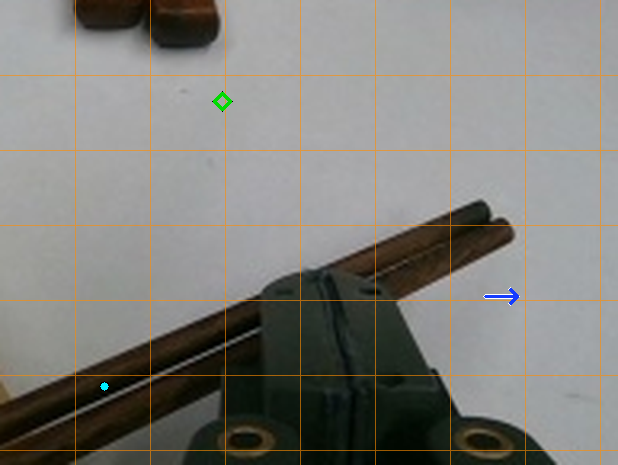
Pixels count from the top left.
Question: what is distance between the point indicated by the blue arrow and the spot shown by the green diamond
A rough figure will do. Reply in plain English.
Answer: About 0.08 m, straight-line.

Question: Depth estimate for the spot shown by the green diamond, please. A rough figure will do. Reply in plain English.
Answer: The spot shown by the green diamond sits about 0.16 m away.

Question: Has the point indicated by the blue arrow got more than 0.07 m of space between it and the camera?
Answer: Yes

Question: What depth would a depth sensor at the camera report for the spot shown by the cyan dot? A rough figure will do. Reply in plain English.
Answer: I'd estimate 0.11 m.

